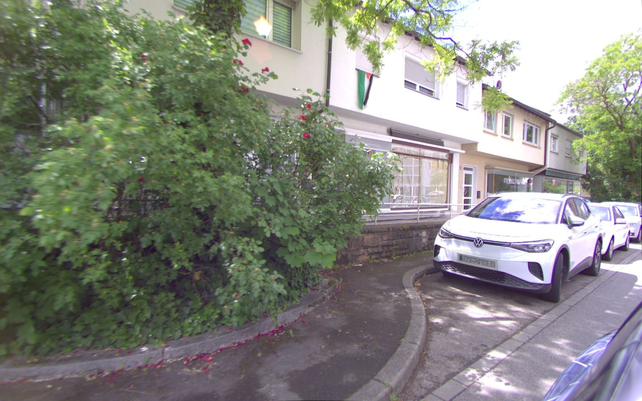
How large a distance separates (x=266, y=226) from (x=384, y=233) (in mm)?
4118

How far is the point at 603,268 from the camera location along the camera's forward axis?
7.17 m

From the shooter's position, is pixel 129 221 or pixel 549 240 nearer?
pixel 129 221

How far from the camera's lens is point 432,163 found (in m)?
14.1

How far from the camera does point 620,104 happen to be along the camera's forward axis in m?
23.9

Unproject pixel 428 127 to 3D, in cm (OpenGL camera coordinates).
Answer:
(429, 255, -1275)

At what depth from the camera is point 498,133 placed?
17145 millimetres

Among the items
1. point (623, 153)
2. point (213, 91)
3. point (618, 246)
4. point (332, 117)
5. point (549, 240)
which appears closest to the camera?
point (213, 91)

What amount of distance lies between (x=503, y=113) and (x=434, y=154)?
6127mm

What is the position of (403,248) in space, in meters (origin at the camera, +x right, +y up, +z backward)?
(1.80, -1.04, -6.91)

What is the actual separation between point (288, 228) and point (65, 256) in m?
2.32

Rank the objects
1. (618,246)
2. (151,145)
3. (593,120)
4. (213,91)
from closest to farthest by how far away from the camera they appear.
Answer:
(151,145) → (213,91) → (618,246) → (593,120)

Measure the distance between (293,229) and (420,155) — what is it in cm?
1123

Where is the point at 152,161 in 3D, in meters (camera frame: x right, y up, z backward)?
(-1.02, 0.21, -2.06)

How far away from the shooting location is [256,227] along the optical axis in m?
2.96

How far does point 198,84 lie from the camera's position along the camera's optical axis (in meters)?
2.23

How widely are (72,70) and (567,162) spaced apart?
30929 millimetres

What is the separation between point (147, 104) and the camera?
2.46 metres

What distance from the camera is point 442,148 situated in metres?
14.5

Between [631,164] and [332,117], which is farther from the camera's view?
[631,164]

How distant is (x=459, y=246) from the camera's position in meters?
5.42

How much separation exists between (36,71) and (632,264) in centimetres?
1117
